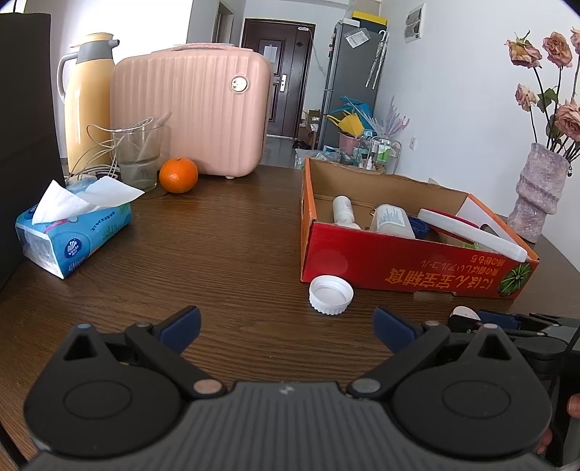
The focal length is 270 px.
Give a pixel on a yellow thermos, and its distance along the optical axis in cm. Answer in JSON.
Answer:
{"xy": [89, 101], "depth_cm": 37.4}

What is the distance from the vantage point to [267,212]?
0.393m

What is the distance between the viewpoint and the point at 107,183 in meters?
0.275

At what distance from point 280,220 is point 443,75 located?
5.348ft

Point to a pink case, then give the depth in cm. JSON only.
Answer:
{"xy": [192, 112], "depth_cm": 40.0}

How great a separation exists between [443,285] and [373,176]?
233mm

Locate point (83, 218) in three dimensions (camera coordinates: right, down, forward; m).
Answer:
(-0.222, -0.025, 0.232)

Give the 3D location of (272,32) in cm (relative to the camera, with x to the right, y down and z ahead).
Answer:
(-25.7, -348.1, 351.5)

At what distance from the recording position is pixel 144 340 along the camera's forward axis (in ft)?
0.253

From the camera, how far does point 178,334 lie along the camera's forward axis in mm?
105

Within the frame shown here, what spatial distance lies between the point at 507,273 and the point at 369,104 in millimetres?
2915

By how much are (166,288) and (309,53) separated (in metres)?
4.725

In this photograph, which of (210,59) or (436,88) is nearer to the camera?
(210,59)

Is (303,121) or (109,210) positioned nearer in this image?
(109,210)

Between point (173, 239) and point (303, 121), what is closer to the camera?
point (173, 239)

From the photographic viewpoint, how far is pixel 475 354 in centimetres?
6.4

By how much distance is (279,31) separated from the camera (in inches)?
138.03

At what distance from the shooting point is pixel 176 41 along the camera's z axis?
6.236 ft

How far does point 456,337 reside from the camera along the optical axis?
0.265 feet

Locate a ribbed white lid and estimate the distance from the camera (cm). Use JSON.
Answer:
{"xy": [331, 294], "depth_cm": 24.6}

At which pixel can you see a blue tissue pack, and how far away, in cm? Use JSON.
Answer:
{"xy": [73, 232], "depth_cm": 21.4}

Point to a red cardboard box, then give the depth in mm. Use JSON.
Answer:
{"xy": [399, 265], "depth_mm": 252}
